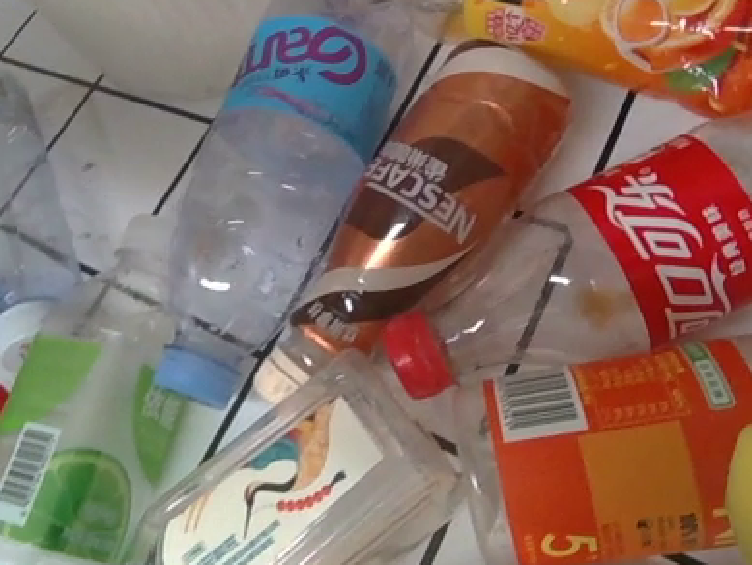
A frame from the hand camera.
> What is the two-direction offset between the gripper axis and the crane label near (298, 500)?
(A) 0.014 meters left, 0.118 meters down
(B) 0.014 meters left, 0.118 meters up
A
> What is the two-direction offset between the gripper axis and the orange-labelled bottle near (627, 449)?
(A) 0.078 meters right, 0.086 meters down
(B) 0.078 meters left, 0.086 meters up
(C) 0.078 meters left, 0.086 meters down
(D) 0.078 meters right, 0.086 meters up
A
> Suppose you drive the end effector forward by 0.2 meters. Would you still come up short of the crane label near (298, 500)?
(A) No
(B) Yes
A
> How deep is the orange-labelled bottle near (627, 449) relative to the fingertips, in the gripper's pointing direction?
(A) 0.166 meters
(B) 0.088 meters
B
